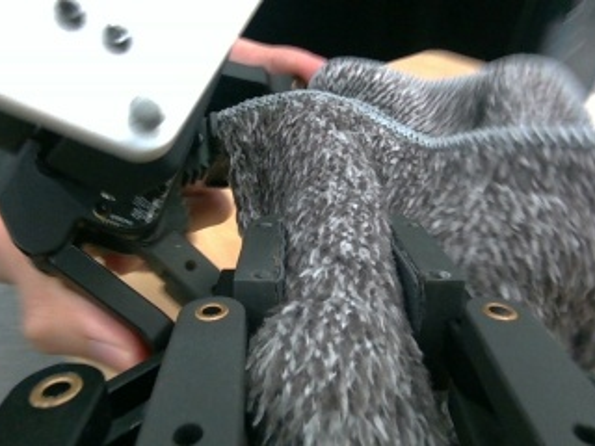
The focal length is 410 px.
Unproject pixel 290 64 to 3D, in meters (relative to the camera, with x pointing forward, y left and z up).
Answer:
(0.153, 0.002, 0.060)

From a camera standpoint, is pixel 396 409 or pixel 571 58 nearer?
pixel 396 409

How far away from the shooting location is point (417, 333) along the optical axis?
76mm

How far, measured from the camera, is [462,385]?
0.231 ft

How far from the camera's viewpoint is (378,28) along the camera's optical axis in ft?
4.36

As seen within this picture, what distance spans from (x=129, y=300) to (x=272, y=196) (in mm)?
46

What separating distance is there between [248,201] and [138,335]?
1.84 inches

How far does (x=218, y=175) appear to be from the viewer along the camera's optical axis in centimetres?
15.9

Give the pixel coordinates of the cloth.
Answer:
(499, 186)

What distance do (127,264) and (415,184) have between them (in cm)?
8.3

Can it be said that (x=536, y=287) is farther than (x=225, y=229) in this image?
No

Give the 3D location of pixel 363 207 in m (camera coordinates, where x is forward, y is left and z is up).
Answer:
(0.088, -0.014, 0.003)

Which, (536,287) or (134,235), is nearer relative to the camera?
(536,287)

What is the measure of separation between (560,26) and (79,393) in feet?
5.16

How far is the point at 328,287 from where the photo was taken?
0.243 ft

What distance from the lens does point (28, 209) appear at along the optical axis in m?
0.10

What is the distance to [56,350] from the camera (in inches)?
4.35

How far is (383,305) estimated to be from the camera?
0.240ft
